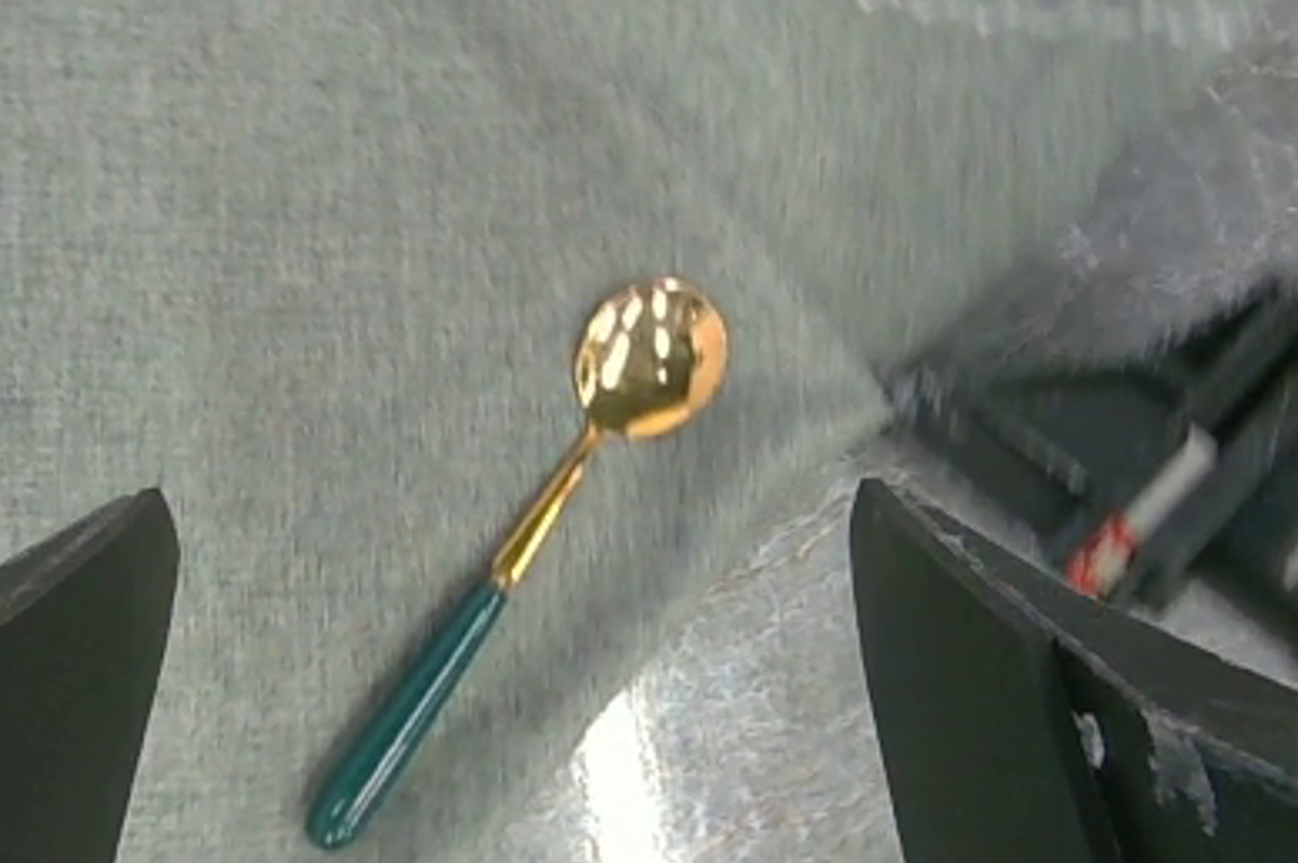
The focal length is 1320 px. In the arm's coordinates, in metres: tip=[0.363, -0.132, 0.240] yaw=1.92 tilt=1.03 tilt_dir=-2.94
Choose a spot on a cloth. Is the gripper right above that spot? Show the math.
Cloth: pixel (219, 168)
Going straight down, the gripper lands at: (334, 530)
Gap right in the image: about -0.035 m
Gap up in the image: about 0.100 m
Image right, in the arm's axes = (cos(yaw), sin(yaw)) = (cos(1.92), sin(1.92)) = (-0.342, 0.940)
Image up, in the arm's axes = (-sin(yaw), cos(yaw)) = (-0.940, -0.342)
Move = gap right * image right + gap up * image up = -0.035 * (-0.342, 0.940) + 0.100 * (-0.940, -0.342) = (-0.082, -0.067) m
New position = tip + move = (0.363, -0.132) + (-0.082, -0.067) = (0.281, -0.199) m
Distance to move = sqrt((-0.082)^2 + (-0.067)^2) = 0.106 m
Lined up (within 0.02 m)? 0.106 >= 0.02, so no
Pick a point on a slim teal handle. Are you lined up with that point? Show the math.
Slim teal handle: pixel (383, 754)
Going straight down, the gripper lands at: (334, 530)
Gap right in the image: about 0.013 m
Gap up in the image: about -0.061 m
Image right, in the arm's axes = (cos(yaw), sin(yaw)) = (cos(1.92), sin(1.92)) = (-0.342, 0.940)
Image up, in the arm's axes = (-sin(yaw), cos(yaw)) = (-0.940, -0.342)
Move = gap right * image right + gap up * image up = 0.013 * (-0.342, 0.940) + (-0.061) * (-0.940, -0.342) = (0.053, 0.033) m
New position = tip + move = (0.363, -0.132) + (0.053, 0.033) = (0.416, -0.099) m
Distance to move = sqrt(0.053^2 + 0.033^2) = 0.062 m
Lined up (within 0.02 m)? 0.062 >= 0.02, so no
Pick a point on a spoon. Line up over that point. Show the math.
Spoon: pixel (650, 362)
Going straight down, the gripper lands at: (334, 530)
Gap right in the image: about 0.092 m
Gap up in the image: about 0.049 m
Image right, in the arm's axes = (cos(yaw), sin(yaw)) = (cos(1.92), sin(1.92)) = (-0.342, 0.940)
Image up, in the arm's axes = (-sin(yaw), cos(yaw)) = (-0.940, -0.342)
Move = gap right * image right + gap up * image up = 0.092 * (-0.342, 0.940) + 0.049 * (-0.940, -0.342) = (-0.078, 0.070) m
New position = tip + move = (0.363, -0.132) + (-0.078, 0.070) = (0.285, -0.062) m
Distance to move = sqrt((-0.078)^2 + 0.070^2) = 0.105 m
Lined up to begin with (within 0.02 m)? 0.105 >= 0.02, so no
